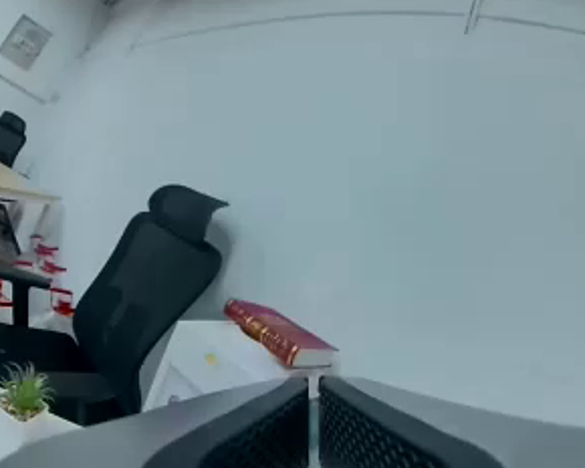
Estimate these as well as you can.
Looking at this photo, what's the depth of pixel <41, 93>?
Pixel <41, 93> sits about 321.5 cm away.
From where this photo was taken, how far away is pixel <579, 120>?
64.0 cm or so.
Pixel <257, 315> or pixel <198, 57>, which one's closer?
Pixel <257, 315> is closer to the camera.
